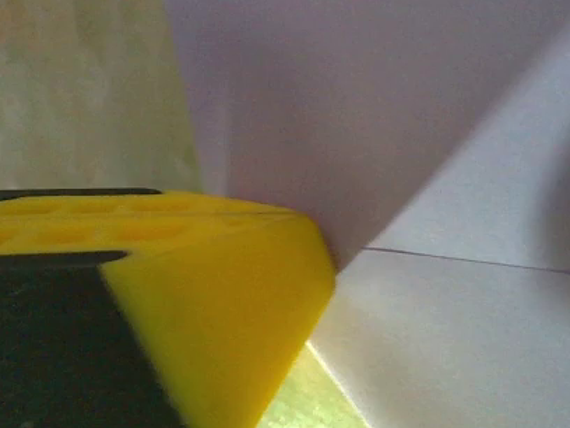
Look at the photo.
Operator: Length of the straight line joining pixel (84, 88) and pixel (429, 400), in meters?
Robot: 0.113 m.
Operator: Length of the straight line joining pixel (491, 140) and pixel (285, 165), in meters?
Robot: 0.039 m.
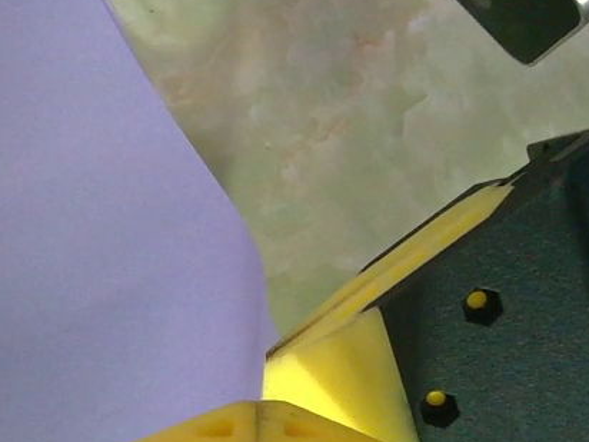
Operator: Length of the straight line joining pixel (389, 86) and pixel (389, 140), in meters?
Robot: 0.023 m.
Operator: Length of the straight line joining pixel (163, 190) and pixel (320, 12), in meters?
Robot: 0.096 m.
